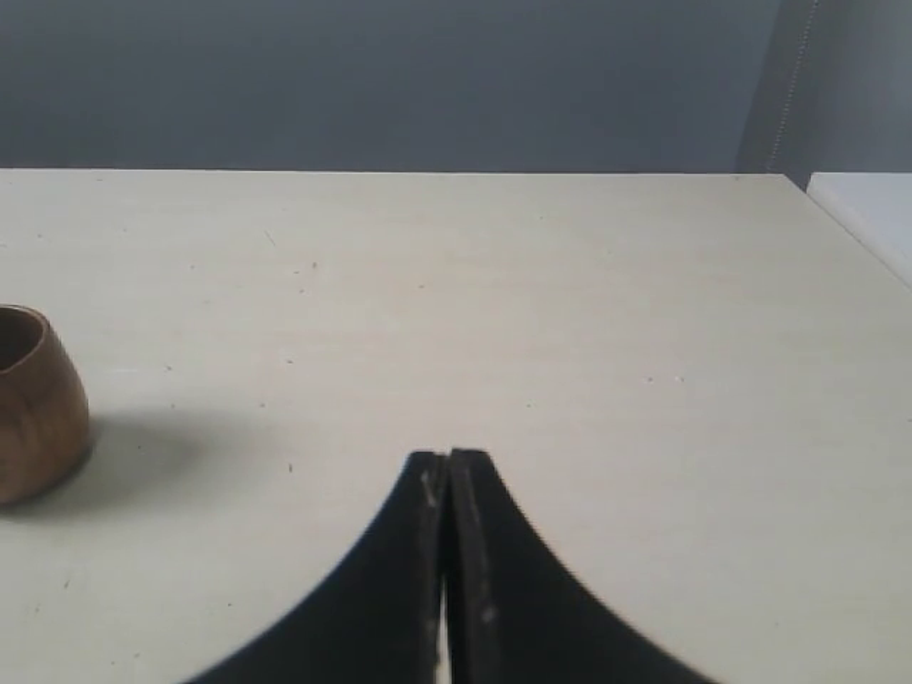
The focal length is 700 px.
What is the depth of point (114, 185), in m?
0.608
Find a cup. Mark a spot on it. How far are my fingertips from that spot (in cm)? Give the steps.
Where the fingertips would meet: pixel (450, 499), depth ~ 12.0 cm
Cup: pixel (36, 406), depth ~ 30.7 cm
Forward = object depth - fingertip depth = 30.7 - 12.0 = 18.7 cm
Right of the fingertips ~ -18.0 cm
Down from the fingertips ~ 0.9 cm
Distance = sqrt(forward**2 + right**2 + down**2) = sqrt(18.7**2 + (-18.0)**2 + 0.9**2) = 26.0 cm
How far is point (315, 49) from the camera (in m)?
0.812
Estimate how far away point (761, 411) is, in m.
0.401
